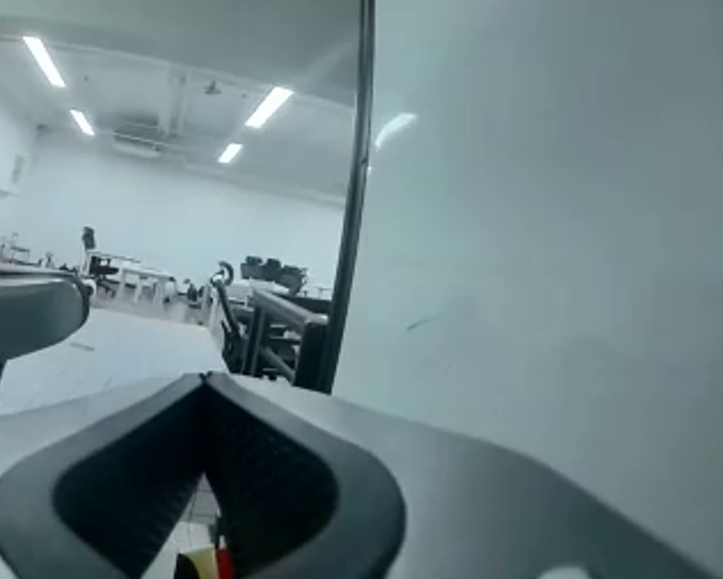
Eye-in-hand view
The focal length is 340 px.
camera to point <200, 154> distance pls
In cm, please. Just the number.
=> 451.9
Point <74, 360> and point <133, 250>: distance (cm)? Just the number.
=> 459.7
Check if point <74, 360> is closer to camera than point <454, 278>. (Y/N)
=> N.
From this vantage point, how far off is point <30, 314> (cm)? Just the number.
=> 8.3
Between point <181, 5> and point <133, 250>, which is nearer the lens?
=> point <181, 5>
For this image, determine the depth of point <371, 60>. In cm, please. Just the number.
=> 21.9
